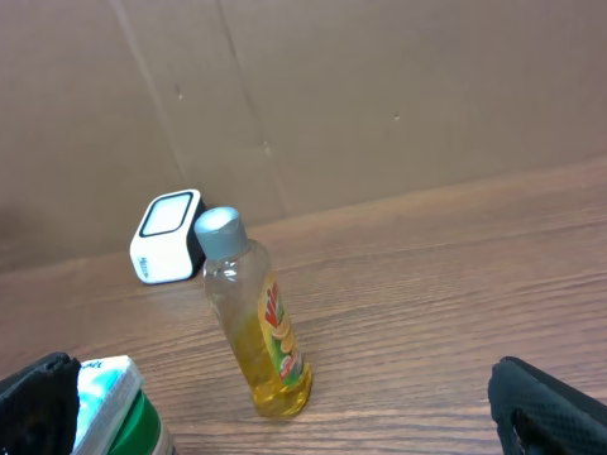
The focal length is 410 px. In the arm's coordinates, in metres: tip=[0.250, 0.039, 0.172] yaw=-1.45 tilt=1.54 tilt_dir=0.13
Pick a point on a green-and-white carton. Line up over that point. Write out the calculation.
Green-and-white carton: pixel (115, 405)
Where the gripper would land: below the picture
Error right in the picture ≈ -0.133 m
Error up in the picture ≈ 0.093 m
Picture right, in the arm's axes = (cos(yaw), sin(yaw)) = (cos(-1.45), sin(-1.45)) = (0.121, -0.993)
Picture up, in the arm's axes = (-sin(yaw), cos(yaw)) = (0.993, 0.121)
Move = error right * picture right + error up * picture up = -0.133 * (0.121, -0.993) + 0.093 * (0.993, 0.121) = (0.076, 0.143) m
Goal = tip + move = (0.250, 0.039) + (0.076, 0.143) = (0.326, 0.182) m
Length of the move = sqrt(0.076^2 + 0.143^2) = 0.162 m
Already lined up (within 0.02 m)? 0.162 >= 0.02, so no
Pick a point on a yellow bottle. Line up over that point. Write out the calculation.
Yellow bottle: pixel (254, 330)
Where the gripper would land: below the picture
Error right in the picture ≈ -0.062 m
Error up in the picture ≈ 0.156 m
Picture right, in the arm's axes = (cos(yaw), sin(yaw)) = (cos(-1.45), sin(-1.45)) = (0.121, -0.993)
Picture up, in the arm's axes = (-sin(yaw), cos(yaw)) = (0.993, 0.121)
Move = error right * picture right + error up * picture up = -0.062 * (0.121, -0.993) + 0.156 * (0.993, 0.121) = (0.147, 0.080) m
Goal = tip + move = (0.250, 0.039) + (0.147, 0.080) = (0.397, 0.119) m
Length of the move = sqrt(0.147^2 + 0.080^2) = 0.167 m
Already lined up (within 0.02 m)? 0.167 >= 0.02, so no
